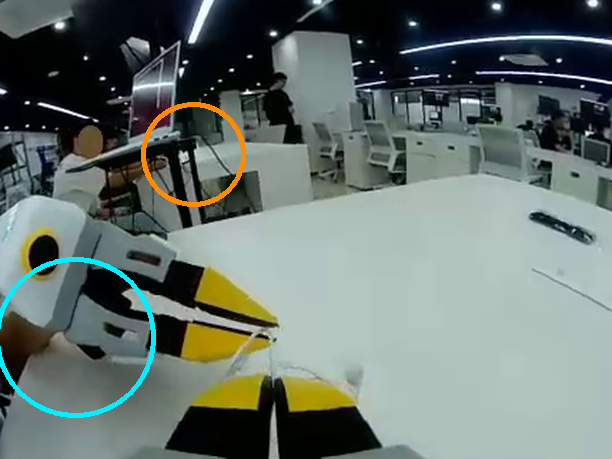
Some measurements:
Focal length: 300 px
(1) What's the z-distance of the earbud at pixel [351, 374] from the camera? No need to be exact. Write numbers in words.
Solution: eight inches
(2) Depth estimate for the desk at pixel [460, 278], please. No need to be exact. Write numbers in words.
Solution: thirteen inches
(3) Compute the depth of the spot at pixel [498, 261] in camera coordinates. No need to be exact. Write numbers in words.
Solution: fourteen inches
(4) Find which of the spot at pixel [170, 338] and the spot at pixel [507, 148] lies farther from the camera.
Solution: the spot at pixel [507, 148]
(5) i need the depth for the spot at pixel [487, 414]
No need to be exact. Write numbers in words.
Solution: six inches
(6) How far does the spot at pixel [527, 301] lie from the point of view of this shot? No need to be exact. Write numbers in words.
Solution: ten inches
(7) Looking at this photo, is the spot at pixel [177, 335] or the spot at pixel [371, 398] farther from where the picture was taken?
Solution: the spot at pixel [371, 398]
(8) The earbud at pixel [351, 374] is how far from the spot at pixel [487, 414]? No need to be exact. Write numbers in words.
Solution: four inches
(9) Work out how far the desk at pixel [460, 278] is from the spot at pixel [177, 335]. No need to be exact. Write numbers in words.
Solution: twelve inches
